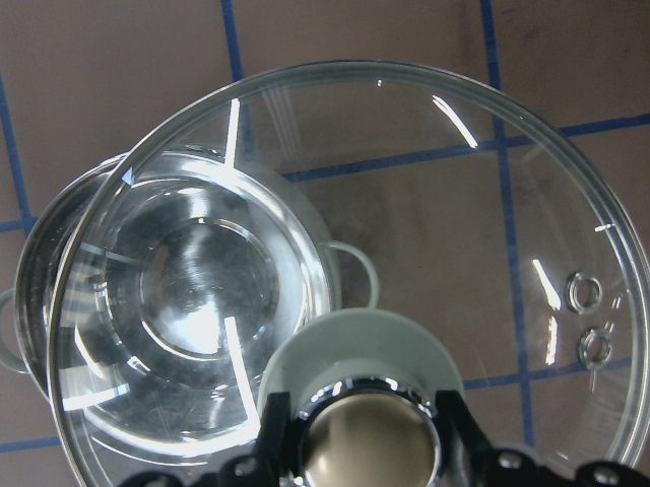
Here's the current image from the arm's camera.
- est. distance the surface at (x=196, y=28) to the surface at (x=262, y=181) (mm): 243
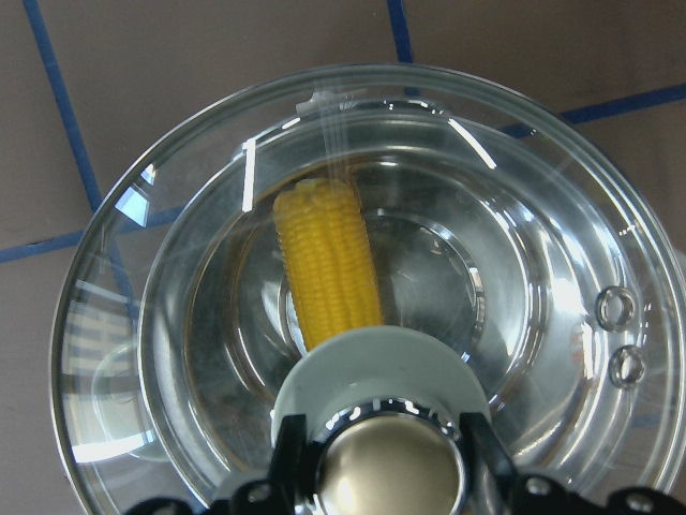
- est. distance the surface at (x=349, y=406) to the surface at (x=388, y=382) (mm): 15
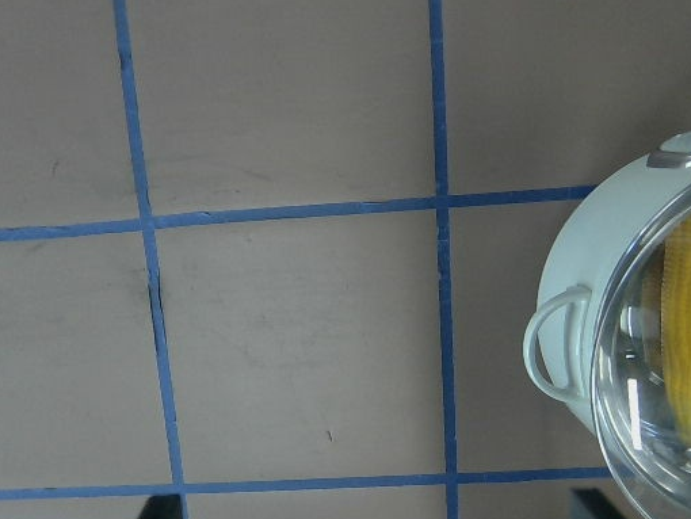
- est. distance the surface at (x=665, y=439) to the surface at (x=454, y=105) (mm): 282
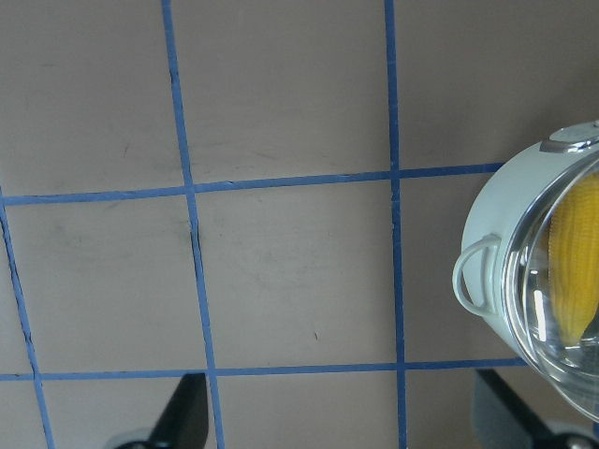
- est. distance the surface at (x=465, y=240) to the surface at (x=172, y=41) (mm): 389
